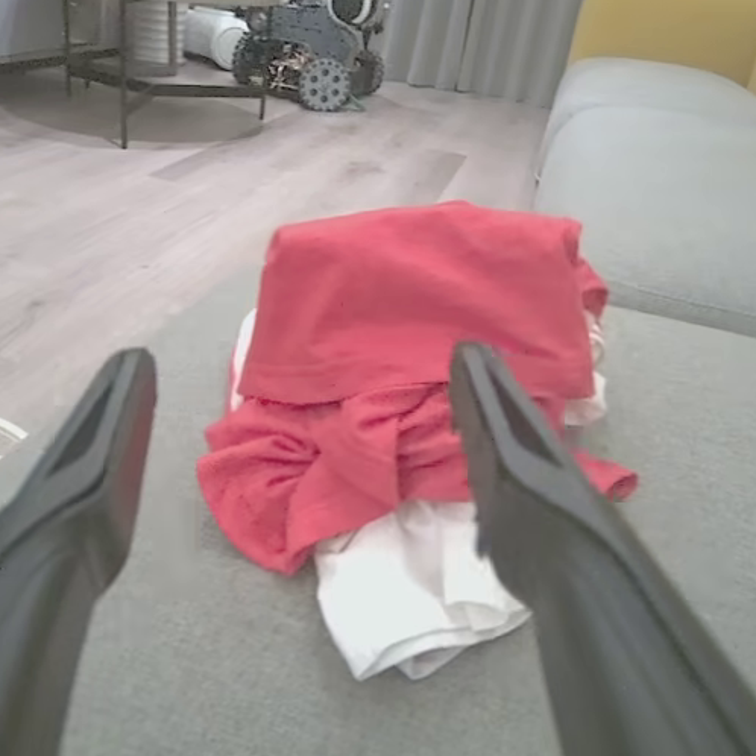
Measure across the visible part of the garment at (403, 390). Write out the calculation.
Real size ≈ 12.4 cm
Edges: (333, 218), (449, 501)
Apparent size = √((449 - 333)² + (501 - 218)²) = 306 px
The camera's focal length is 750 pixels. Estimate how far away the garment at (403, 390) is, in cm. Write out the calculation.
Depth = focal length · real size / apparent size = 750 · 12.4 / 306 = 30.4 cm
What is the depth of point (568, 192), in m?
1.028
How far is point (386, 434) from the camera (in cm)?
28.8
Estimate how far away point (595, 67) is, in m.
2.386
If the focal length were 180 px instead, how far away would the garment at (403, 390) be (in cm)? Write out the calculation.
Depth = focal length · real size / apparent size = 180 · 12.4 / 306 = 7.3 cm
